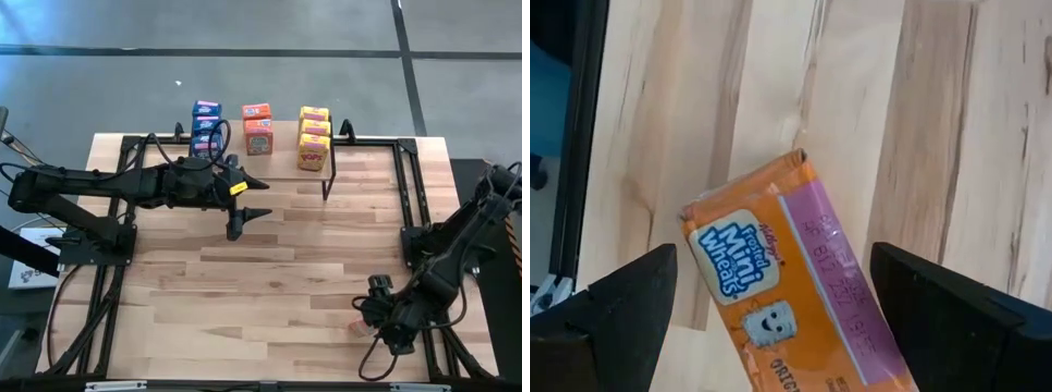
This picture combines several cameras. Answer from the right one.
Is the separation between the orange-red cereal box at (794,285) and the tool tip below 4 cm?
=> yep
